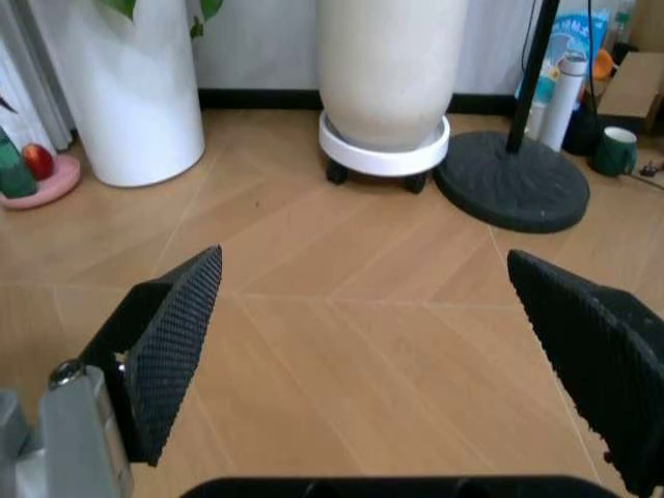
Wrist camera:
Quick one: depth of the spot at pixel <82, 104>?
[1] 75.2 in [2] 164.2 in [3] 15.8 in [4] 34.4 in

4

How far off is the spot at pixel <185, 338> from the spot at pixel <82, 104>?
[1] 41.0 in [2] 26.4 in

1

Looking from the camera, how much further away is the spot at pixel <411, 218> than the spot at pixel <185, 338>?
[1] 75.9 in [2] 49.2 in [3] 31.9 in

3

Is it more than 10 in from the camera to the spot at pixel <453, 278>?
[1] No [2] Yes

2

